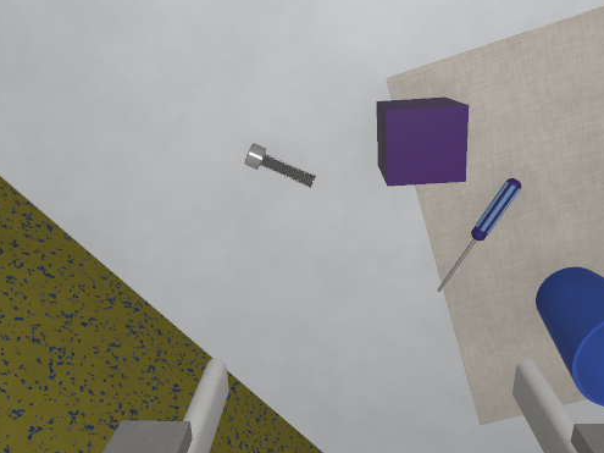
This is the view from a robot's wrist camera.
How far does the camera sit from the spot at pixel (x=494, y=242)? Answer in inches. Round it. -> Roughly 15 inches from the viewpoint.
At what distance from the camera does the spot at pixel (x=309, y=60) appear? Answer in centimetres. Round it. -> Somewhere near 32 centimetres.
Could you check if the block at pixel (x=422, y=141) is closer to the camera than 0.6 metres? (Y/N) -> Y
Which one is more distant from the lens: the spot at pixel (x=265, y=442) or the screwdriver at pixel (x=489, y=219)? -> Farther: the spot at pixel (x=265, y=442)
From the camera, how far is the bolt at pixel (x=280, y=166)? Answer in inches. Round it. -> It's about 14 inches away.
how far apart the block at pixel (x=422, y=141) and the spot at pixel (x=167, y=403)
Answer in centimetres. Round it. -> ~59 centimetres
